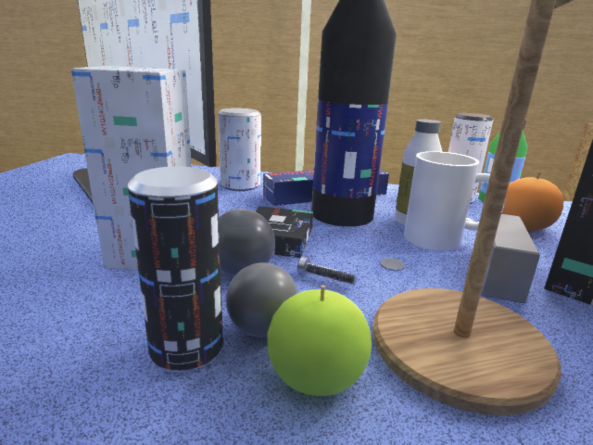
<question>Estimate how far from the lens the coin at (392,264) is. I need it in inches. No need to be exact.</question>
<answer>It's about 17 inches away.</answer>
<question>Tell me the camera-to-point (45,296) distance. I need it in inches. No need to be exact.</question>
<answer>About 14 inches.</answer>
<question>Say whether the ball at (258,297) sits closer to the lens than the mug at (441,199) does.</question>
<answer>yes</answer>
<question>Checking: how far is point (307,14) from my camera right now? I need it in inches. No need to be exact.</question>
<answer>92 inches.</answer>
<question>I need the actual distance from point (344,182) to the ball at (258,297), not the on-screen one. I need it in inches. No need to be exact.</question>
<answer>Close to 10 inches.</answer>
